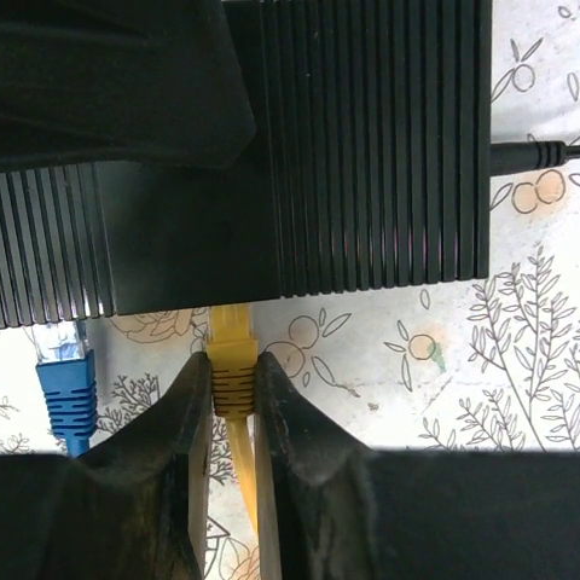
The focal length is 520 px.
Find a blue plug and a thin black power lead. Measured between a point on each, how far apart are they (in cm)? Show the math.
Blue plug: pixel (65, 369), depth ≈ 13.2 cm
Thin black power lead: pixel (531, 156), depth ≈ 13.3 cm
Difference in the image plane ≈ 13.0 cm
Depth difference = 13.3 − 13.2 = 0.1 cm
Straight-line distance = √(difference in the image plane² + depth difference²) = √(13.0² + 0.1²) = 13.0 cm
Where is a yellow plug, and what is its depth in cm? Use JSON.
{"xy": [232, 349], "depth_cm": 13.4}
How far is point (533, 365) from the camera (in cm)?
16.1
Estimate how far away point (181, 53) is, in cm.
8.0
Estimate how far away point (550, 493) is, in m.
0.033
